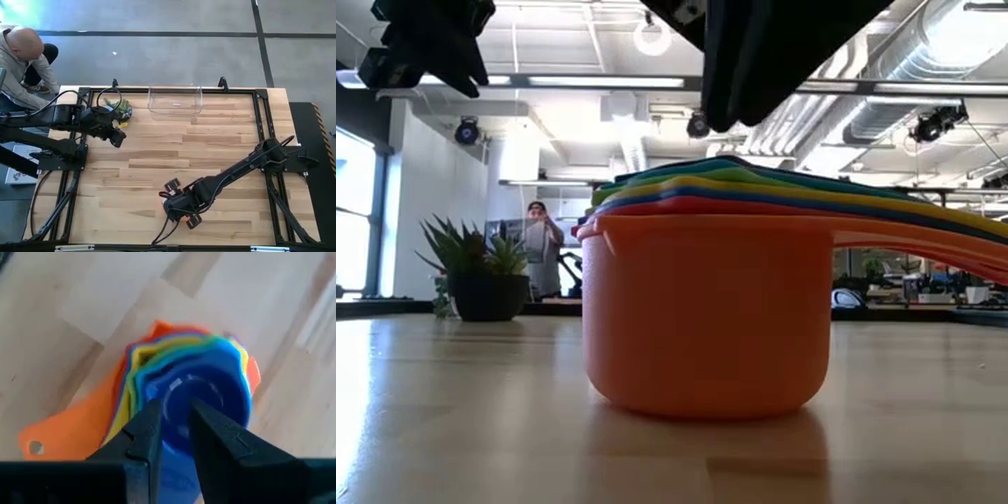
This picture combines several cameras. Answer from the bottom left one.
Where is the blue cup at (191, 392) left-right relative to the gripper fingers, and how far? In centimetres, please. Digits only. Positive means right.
+1.0
